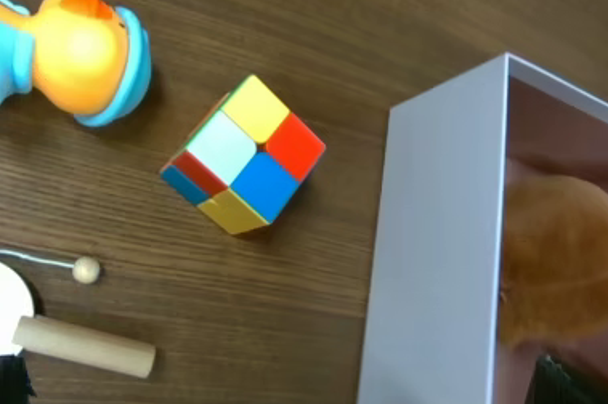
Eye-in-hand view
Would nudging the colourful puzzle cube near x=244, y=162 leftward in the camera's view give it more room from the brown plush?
yes
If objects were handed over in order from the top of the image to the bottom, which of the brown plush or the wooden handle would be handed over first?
the brown plush
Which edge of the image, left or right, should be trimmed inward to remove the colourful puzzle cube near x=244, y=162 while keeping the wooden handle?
right
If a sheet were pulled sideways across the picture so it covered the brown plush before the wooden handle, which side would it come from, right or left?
right
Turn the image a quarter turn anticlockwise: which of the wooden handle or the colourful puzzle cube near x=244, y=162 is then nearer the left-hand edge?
the colourful puzzle cube
